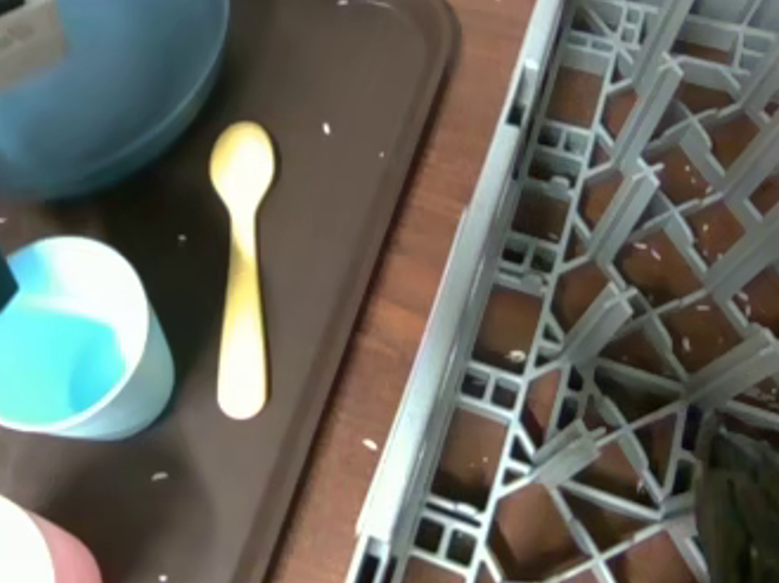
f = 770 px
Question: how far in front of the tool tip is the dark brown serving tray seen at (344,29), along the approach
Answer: 0.382 m

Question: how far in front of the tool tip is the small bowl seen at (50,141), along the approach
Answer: 0.339 m

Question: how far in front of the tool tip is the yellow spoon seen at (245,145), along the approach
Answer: 0.321 m

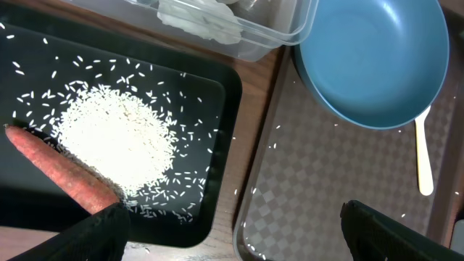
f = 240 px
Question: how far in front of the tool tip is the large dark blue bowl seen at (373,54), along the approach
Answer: 0.263 m

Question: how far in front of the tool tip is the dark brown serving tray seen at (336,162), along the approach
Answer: 0.188 m

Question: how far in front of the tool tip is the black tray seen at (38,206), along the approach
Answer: 0.105 m

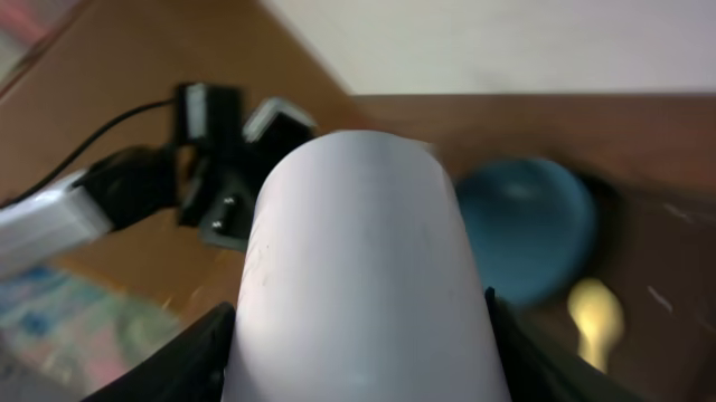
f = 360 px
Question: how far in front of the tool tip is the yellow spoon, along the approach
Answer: 0.190 m

